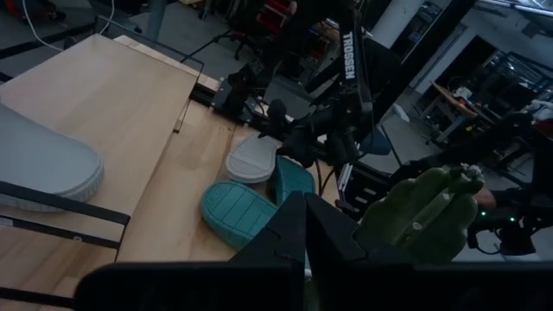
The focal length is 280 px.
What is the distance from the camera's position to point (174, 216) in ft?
1.615

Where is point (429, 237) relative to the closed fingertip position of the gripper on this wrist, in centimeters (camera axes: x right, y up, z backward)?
(9.1, -3.4, -7.7)

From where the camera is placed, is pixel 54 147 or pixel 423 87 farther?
pixel 423 87

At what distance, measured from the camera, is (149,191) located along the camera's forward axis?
50.6 centimetres

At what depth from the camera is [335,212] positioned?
8.6 cm

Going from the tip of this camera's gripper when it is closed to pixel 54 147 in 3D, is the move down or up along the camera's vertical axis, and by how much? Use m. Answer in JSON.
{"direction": "up", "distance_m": 0.030}

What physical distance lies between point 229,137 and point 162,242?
35.8 centimetres

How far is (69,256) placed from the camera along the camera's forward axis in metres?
0.370

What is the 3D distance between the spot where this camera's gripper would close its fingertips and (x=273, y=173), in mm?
537

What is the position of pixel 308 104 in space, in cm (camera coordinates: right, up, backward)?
(29.8, 52.4, -272.1)

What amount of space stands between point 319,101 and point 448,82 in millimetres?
3807

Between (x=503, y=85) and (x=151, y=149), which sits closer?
(x=151, y=149)

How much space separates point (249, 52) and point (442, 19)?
11.158 feet

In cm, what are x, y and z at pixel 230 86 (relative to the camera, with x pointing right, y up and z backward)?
(-14.5, 21.6, -84.8)

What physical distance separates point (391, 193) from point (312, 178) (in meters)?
0.456

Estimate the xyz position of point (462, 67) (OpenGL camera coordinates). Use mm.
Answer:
(3216, 1573, -4832)

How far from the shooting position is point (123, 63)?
491 mm

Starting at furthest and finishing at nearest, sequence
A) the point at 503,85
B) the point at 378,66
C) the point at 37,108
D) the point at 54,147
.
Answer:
the point at 503,85 → the point at 378,66 → the point at 37,108 → the point at 54,147

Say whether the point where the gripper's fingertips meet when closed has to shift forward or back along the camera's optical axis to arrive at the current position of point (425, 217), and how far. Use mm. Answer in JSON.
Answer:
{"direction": "forward", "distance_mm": 77}

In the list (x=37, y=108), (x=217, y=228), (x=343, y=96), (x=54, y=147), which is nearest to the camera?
(x=54, y=147)

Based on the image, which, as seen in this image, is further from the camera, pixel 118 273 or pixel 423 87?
pixel 423 87

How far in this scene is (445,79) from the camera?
4998 millimetres

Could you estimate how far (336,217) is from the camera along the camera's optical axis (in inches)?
3.21

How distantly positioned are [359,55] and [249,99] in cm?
37.1

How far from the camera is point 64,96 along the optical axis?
36.9 centimetres

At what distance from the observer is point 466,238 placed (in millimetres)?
184

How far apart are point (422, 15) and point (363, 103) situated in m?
4.906
